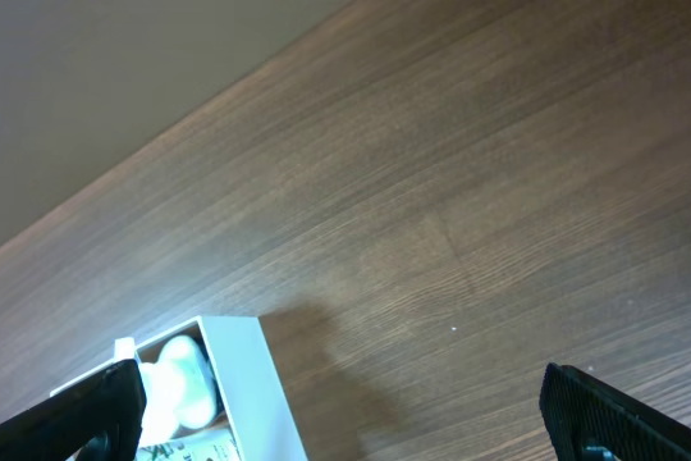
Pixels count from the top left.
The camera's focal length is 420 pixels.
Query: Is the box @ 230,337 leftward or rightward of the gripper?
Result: The answer is left.
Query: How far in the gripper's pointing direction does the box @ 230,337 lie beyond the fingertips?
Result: Roughly 24.2 cm.
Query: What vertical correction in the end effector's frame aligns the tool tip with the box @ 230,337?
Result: It's 18.5 cm down in the gripper's frame.
